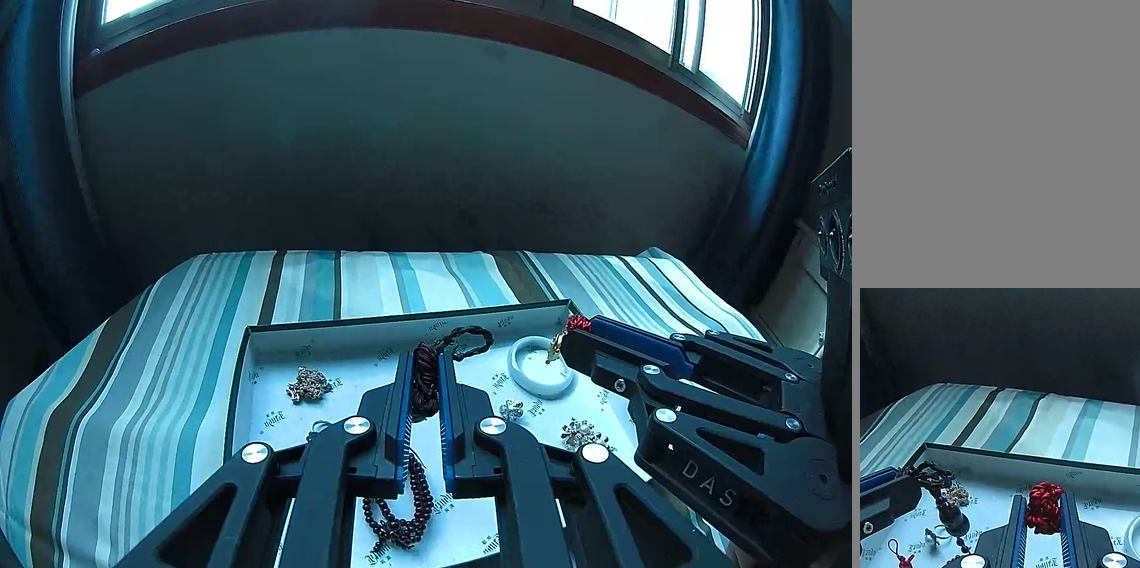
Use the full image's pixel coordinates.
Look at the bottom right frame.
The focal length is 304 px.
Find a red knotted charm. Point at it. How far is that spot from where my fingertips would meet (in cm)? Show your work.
Where the fingertips would meet: at (1045, 512), depth ≈ 12.9 cm
Red knotted charm: at (1045, 507), depth ≈ 11.8 cm
Forward = object depth − fingertip depth = 11.8 − 12.9 = -1.1 cm
Right of the fingertips ≈ 0.0 cm
Down from the fingertips ≈ -0.5 cm
Distance = √(forward² + right² + down²) = √((-1.1)² + 0.0² + (-0.5)²) = 1.2 cm
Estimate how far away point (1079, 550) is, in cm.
8.5
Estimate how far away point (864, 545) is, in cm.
24.8
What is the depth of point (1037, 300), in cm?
60.0
